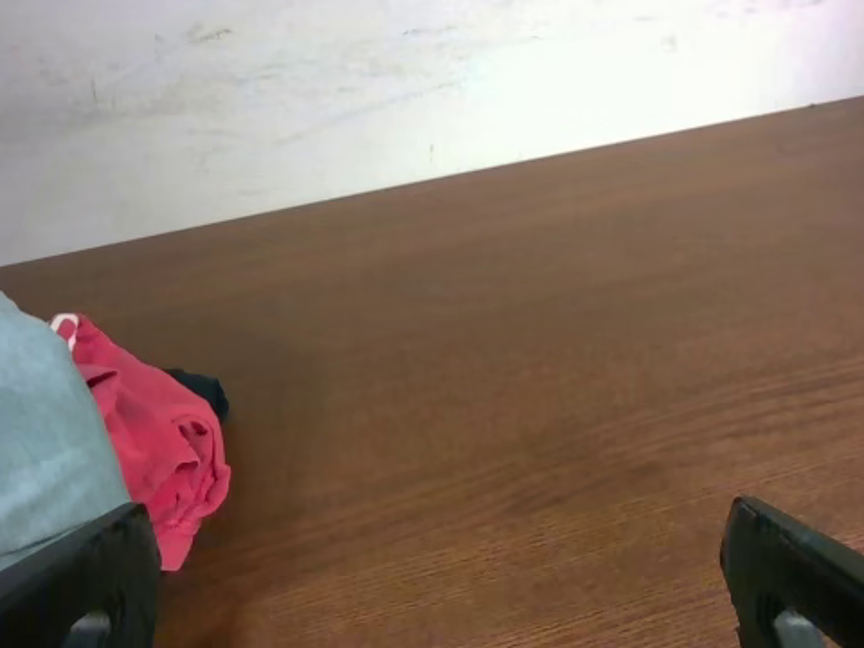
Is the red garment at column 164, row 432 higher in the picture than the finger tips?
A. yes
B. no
A
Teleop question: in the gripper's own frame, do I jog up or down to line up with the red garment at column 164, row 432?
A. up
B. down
B
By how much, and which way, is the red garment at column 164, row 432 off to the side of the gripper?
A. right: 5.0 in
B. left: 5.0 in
B
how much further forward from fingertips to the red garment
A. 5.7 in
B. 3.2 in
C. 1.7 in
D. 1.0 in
A
